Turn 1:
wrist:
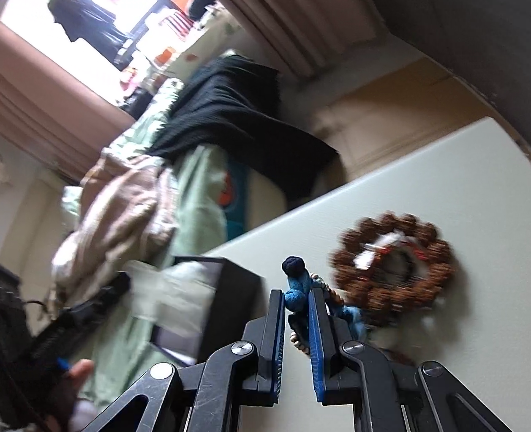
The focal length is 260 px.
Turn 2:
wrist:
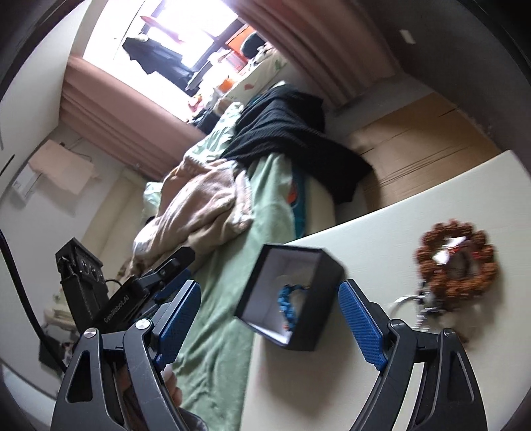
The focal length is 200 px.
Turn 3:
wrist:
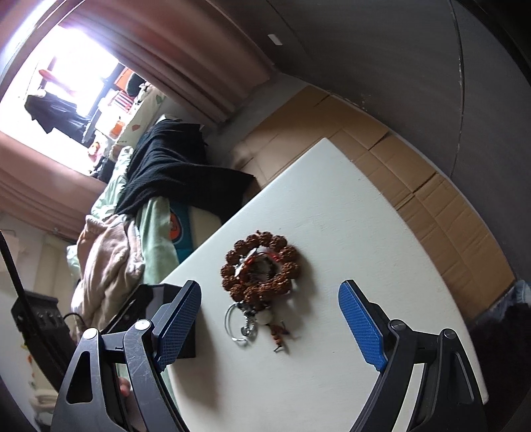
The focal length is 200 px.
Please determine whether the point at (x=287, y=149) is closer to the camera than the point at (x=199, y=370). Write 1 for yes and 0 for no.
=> 0
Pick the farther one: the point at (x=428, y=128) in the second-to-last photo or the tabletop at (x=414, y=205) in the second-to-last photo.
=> The point at (x=428, y=128) in the second-to-last photo.
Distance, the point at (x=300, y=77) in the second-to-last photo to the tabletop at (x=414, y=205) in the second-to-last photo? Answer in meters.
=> Approximately 1.384 m.
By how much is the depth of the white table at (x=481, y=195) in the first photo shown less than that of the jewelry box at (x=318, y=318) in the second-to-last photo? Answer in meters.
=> 0.052 m.
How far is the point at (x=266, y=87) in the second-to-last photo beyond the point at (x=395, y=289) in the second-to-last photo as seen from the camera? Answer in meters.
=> Approximately 1.103 m.
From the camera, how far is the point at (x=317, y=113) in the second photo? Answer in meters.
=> Approximately 0.952 m.
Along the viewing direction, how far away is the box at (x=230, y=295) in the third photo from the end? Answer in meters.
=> Approximately 0.239 m.
